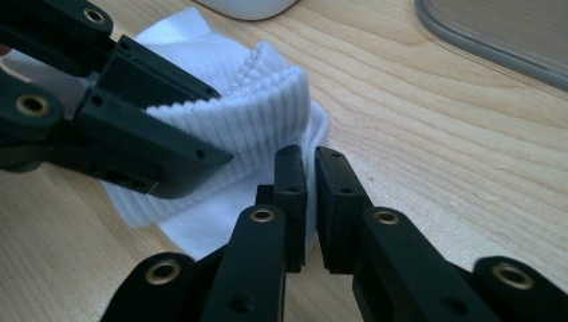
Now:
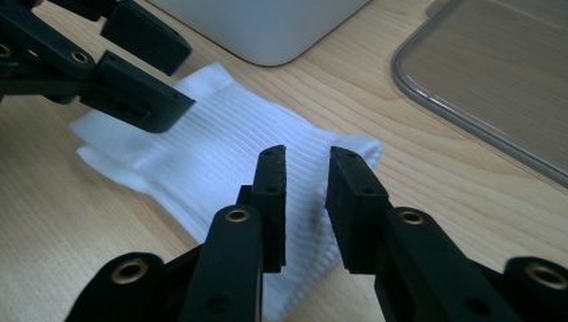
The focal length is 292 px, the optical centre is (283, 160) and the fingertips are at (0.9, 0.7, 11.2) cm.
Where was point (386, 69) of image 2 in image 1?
[409, 5]
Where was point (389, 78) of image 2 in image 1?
[413, 17]
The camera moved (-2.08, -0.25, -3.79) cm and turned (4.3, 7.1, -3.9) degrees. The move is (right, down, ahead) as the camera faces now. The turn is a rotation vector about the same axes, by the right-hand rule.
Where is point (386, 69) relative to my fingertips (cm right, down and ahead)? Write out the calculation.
Match in image 1: (409, 5)
Lens distortion: small
Without the rotation = (409, 5) rotated by (-4.3, -7.1, 3.9) degrees = (373, 45)
Disparity in y = 45 - 69 = -24 px
Pixels from centre = 45 - 160 = -115 px
Depth = (focal length · move down - pixels from centre · move ahead) / disparity = (292 · (-0.25) - (-115) · (-3.79)) / (-24) = (-73 - 435.85) / (-24) = -508.85 / (-24) = 21.2 cm
Right of the camera = (x - centre x) · depth / focal length = (386 - 283) · 21.2 / 292 = 7.5 cm
Down from the camera = (y - centre y) · depth / focal length = (69 - 160) · 21.2 / 292 = -6.6 cm
Offset = (right, down, depth) - fingertips = (7.5, -6.6, 21.2) - (0.9, 0.7, 11.2) = (6.6, -7.3, 10.0) cm
Would closing now pinch that exact spot? no
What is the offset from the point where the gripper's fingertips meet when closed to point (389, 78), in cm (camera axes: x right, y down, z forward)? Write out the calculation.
Match in image 1: (413, 17)
Lens distortion: small
Without the rotation = (413, 17) rotated by (-4.3, -7.1, 3.9) degrees = (376, 56)
Disparity in y = 56 - 78 = -22 px
Pixels from centre = 56 - 160 = -104 px
Depth = (focal length · move down - pixels from centre · move ahead) / disparity = (292 · (-0.25) - (-104) · (-3.79)) / (-22) = (-73 - 394.16) / (-22) = -467.16 / (-22) = 21.2 cm
Right of the camera = (x - centre x) · depth / focal length = (389 - 283) · 21.2 / 292 = 7.7 cm
Down from the camera = (y - centre y) · depth / focal length = (78 - 160) · 21.2 / 292 = -6.0 cm
Offset = (right, down, depth) - fingertips = (7.7, -6.0, 21.2) - (0.9, 0.7, 11.2) = (6.8, -6.7, 10.0) cm
Would closing now pinch that exact spot? no
